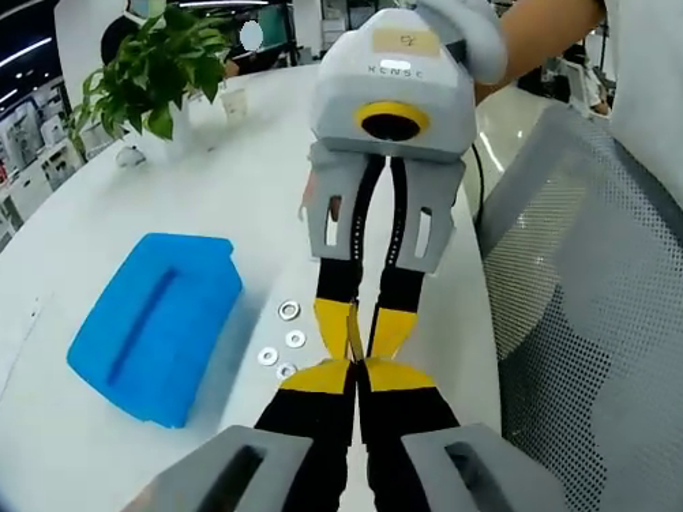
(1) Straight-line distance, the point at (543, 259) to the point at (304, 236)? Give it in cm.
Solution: ~24.8 centimeters.
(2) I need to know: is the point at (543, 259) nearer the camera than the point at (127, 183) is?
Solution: Yes.
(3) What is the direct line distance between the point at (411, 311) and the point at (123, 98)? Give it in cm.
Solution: ~59.5 centimeters.
